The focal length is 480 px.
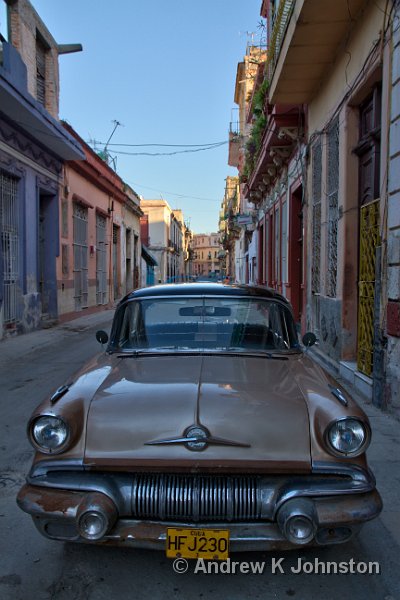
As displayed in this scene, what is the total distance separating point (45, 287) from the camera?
565 inches

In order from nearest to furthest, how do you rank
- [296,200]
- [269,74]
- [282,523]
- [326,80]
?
1. [282,523]
2. [326,80]
3. [269,74]
4. [296,200]

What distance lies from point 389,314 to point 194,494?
3.52m

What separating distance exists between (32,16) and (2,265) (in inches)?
258

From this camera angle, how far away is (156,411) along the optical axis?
2.43m

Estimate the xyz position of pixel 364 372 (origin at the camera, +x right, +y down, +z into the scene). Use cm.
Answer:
(214, 94, 625)

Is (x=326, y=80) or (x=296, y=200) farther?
(x=296, y=200)

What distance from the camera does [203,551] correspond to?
2.18 m

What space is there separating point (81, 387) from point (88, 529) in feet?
2.70

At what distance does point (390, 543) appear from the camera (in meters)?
2.81

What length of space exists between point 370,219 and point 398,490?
372 cm

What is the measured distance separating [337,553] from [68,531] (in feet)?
4.88

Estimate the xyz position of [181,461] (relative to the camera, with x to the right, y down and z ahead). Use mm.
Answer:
(-87, 763, 2275)

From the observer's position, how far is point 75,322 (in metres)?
15.4

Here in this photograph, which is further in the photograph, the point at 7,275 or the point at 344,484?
the point at 7,275

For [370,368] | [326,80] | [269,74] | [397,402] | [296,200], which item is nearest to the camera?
[397,402]

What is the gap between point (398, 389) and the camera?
4.90 meters

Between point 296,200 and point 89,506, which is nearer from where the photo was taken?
point 89,506

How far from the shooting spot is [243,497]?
7.43 ft

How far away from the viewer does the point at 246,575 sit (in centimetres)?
252

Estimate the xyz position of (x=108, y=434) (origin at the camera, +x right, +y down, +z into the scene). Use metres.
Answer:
(-0.45, 0.67, 2.38)

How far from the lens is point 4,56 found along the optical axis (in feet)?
34.5

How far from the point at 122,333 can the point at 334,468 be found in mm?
1940
